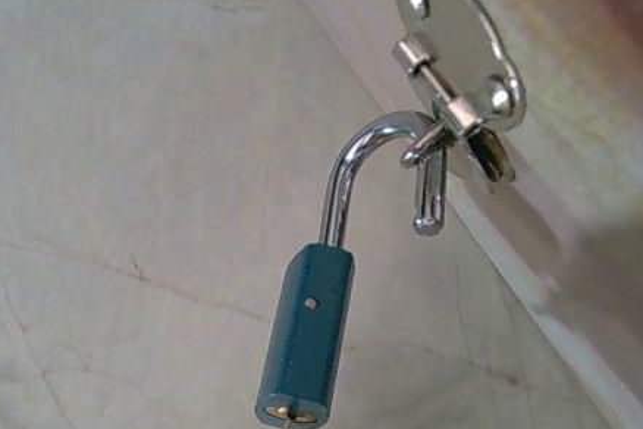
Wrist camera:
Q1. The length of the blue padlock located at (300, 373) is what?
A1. 1.0 inches

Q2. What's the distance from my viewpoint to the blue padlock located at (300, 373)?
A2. 3.2 inches

